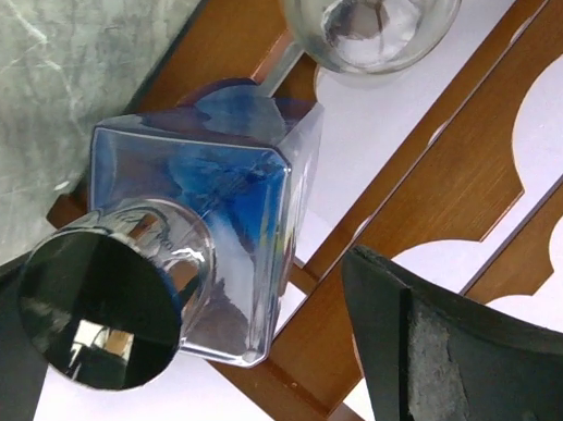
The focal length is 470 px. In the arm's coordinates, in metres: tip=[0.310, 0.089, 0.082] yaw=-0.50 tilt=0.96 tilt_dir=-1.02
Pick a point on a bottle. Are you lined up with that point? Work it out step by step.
Bottle: pixel (155, 281)
Where the gripper would land, going straight down: (35, 111)
Offset right in the picture ≈ -0.016 m, ignoring height (the point only appears right of the landing spot because of the viewpoint)
Offset up in the picture ≈ 0.061 m, ignoring height (the point only appears below the landing spot because of the viewpoint)
Picture right, in the arm's axes = (cos(yaw), sin(yaw)) = (cos(-0.50), sin(-0.50)) = (0.878, -0.479)
Picture up, in the arm's axes = (-sin(yaw), cos(yaw)) = (0.479, 0.878)
Move = offset right × picture right + offset up × picture up = -0.016 × (0.878, -0.479) + 0.061 × (0.479, 0.878) = (0.015, 0.061) m
New position = tip + move = (0.310, 0.089) + (0.015, 0.061) = (0.325, 0.150) m
Length of the move = √(0.015² + 0.061²) = 0.063 m
Lined up (within 0.02 m)? 0.063 ≥ 0.02, so no
